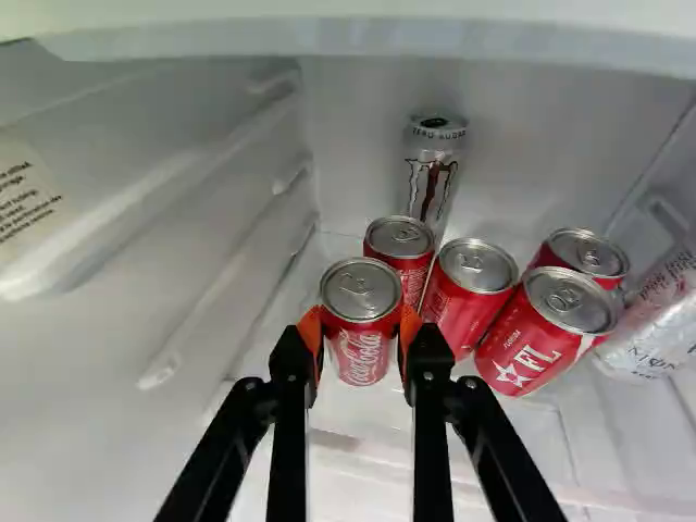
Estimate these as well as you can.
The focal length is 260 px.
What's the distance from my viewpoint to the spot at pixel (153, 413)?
0.159 m

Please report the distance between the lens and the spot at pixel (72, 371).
0.111 m

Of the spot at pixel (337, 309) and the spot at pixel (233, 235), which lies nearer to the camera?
The spot at pixel (337, 309)

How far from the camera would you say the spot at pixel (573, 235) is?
0.204 m

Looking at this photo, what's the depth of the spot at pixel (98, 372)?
0.123 m

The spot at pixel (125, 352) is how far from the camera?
0.135 m

